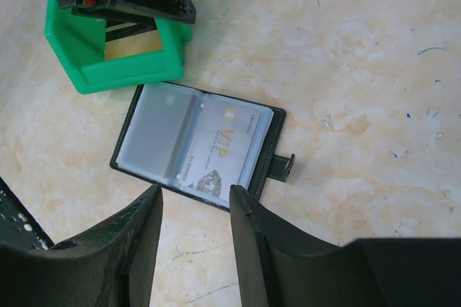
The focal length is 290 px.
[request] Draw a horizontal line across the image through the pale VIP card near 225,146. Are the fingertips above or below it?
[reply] below
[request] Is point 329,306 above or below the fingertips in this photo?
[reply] below
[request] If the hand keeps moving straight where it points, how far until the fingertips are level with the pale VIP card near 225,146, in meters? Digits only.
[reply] 0.090
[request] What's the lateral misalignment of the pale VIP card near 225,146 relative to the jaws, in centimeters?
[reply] 2.3 right
